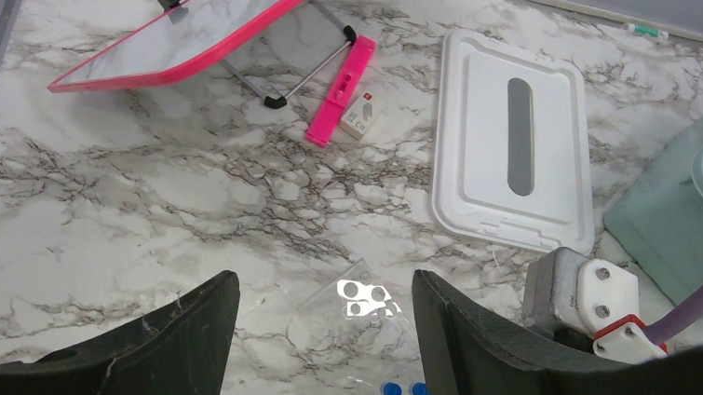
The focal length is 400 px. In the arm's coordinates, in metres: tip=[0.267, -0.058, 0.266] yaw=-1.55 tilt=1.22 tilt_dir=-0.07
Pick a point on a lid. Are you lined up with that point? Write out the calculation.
Lid: pixel (512, 197)
Where the gripper would land if lowered straight down: (276, 336)
Offset right in the picture ≈ 0.264 m
Offset up in the picture ≈ 0.159 m
Picture right, in the arm's axes = (cos(yaw), sin(yaw)) = (cos(-1.55), sin(-1.55)) = (0.021, -1.000)
Picture up, in the arm's axes = (-sin(yaw), cos(yaw)) = (1.000, 0.021)
Move = offset right · picture right + offset up · picture up = 0.264 · (0.021, -1.000) + 0.159 · (1.000, 0.021) = (0.165, -0.261) m
Goal = tip + move = (0.267, -0.058) + (0.165, -0.261) = (0.432, -0.319) m
Length of the move = √(0.165² + (-0.261)²) = 0.309 m
Lined up (within 0.02 m)? 0.309 ≥ 0.02, so no
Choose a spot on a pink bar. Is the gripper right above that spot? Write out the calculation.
Pink bar: pixel (339, 95)
Where the gripper would land if lowered straight down: (276, 336)
Offset right in the picture ≈ 0.055 m
Offset up in the picture ≈ 0.263 m
Picture right, in the arm's axes = (cos(yaw), sin(yaw)) = (cos(-1.55), sin(-1.55)) = (0.021, -1.000)
Picture up, in the arm's axes = (-sin(yaw), cos(yaw)) = (1.000, 0.021)
Move = offset right · picture right + offset up · picture up = 0.055 · (0.021, -1.000) + 0.263 · (1.000, 0.021) = (0.264, -0.049) m
Goal = tip + move = (0.267, -0.058) + (0.264, -0.049) = (0.531, -0.107) m
Length of the move = √(0.264² + (-0.049)²) = 0.269 m
Lined up (within 0.02 m)? 0.269 ≥ 0.02, so no
